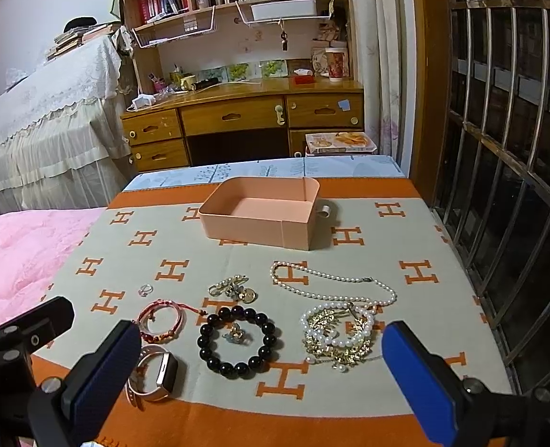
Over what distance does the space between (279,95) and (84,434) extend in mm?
1286

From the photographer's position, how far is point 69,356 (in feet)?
0.932

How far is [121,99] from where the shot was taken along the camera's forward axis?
135.9 cm

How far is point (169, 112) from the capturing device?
4.141 feet

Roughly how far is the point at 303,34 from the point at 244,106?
674 millimetres

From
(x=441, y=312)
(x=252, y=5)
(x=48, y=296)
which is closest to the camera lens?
(x=441, y=312)

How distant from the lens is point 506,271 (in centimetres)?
55.3

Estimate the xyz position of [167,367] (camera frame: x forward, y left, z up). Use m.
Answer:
(0.261, 0.110, -0.148)

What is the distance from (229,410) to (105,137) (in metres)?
1.527

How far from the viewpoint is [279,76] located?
1.585m

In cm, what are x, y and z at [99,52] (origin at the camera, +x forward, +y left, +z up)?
(118.2, 94.0, 95.7)

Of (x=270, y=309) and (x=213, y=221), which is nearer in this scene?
(x=270, y=309)

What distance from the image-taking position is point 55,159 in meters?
1.332

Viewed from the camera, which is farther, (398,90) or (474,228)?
(398,90)

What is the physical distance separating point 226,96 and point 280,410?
1.245 m

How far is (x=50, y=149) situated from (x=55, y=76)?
0.481 meters

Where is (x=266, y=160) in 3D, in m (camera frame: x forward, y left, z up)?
(0.697, 0.020, 0.152)

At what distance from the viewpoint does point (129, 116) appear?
50.35 inches

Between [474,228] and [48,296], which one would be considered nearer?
[48,296]

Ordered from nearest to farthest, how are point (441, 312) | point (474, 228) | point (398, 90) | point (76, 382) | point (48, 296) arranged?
point (76, 382), point (441, 312), point (48, 296), point (474, 228), point (398, 90)

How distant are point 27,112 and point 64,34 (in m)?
0.574

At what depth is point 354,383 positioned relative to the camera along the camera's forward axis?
24.7 centimetres

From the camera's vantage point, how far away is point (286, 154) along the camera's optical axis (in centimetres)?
153.6
